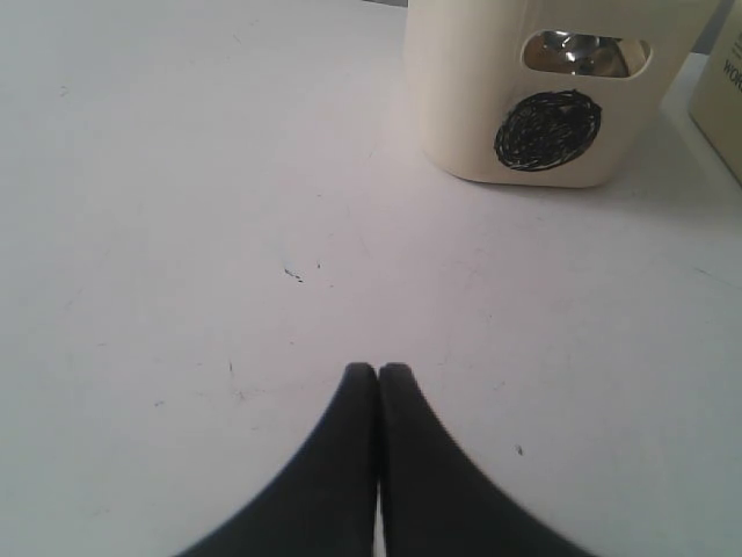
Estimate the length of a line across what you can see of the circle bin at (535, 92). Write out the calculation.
True size ≈ 17.0 cm
Edge pixels: (412, 93), (663, 93)
Size in pixels = 663 − 412 = 251 px
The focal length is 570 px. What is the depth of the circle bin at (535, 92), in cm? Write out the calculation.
Distance from the camera = focal length × true size / size in pixels = 570 × 17.0 / 251 = 38.6 cm
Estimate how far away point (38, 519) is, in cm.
21.2
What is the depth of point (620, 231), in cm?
39.5
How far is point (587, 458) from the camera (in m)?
0.260
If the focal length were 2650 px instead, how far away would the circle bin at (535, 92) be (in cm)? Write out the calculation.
Distance from the camera = focal length × true size / size in pixels = 2650 × 17.0 / 251 = 179.5 cm
